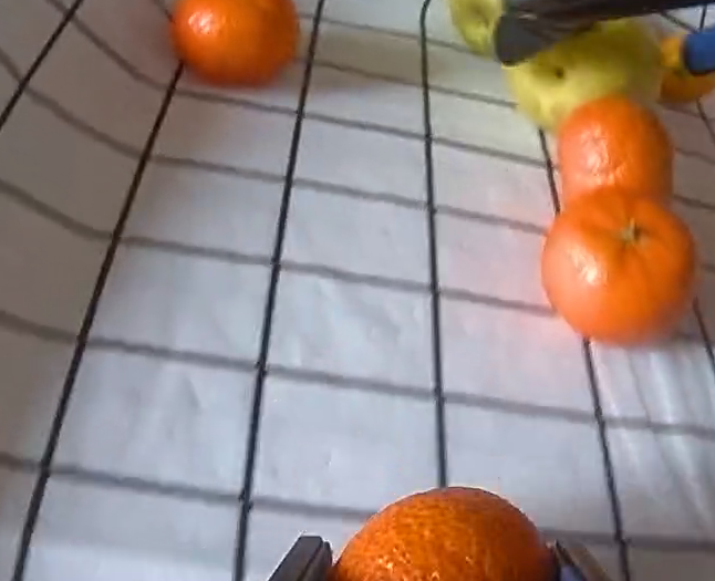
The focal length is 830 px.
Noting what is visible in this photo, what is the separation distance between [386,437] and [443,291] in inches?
2.29

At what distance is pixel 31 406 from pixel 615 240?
16.2cm

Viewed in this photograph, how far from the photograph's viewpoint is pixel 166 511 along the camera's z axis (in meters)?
0.180

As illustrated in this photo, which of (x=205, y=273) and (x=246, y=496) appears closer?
(x=246, y=496)

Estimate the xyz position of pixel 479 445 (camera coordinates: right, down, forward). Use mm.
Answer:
(32, 40, 212)

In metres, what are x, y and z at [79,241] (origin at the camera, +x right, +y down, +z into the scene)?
(-0.080, -0.015, 0.229)

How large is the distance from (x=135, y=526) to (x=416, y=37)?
10.10 inches

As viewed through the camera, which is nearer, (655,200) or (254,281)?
(254,281)

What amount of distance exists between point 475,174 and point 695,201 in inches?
3.91

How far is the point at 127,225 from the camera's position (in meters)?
0.240

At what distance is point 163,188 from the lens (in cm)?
25.4

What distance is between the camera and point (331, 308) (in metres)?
0.234

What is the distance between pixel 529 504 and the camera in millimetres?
202

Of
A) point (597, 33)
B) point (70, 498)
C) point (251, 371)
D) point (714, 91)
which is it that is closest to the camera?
point (70, 498)

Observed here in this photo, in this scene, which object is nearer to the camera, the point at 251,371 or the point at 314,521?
the point at 314,521

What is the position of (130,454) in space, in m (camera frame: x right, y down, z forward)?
(-0.054, 0.038, 0.188)

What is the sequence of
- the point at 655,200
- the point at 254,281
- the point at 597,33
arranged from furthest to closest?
the point at 597,33 → the point at 655,200 → the point at 254,281

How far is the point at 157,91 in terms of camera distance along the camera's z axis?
28.5 cm

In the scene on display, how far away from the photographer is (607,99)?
0.272 metres

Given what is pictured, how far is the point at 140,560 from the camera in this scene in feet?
0.558

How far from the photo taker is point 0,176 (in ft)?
0.720

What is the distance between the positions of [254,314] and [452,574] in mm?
120

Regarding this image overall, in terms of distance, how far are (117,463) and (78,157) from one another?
10.5 cm
